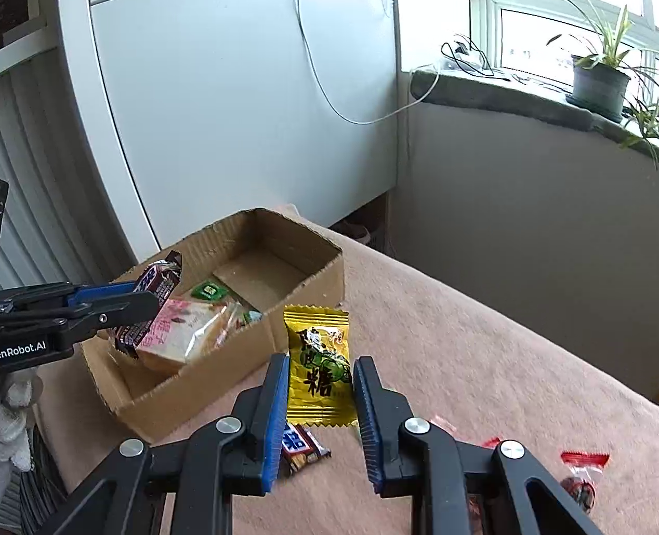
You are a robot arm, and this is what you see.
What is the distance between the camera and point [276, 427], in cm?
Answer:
7.8 cm
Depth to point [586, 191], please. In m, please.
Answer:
0.471 m
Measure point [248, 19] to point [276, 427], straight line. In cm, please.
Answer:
50.1 cm
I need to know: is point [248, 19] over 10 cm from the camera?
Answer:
yep
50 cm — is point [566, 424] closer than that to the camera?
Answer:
yep
